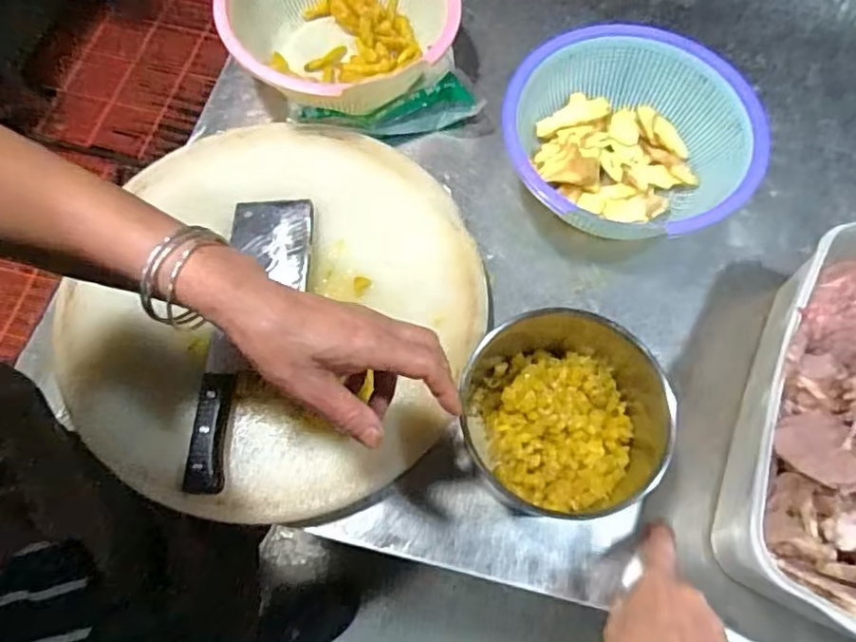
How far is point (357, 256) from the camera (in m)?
0.549
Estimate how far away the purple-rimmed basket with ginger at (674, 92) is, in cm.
61.9
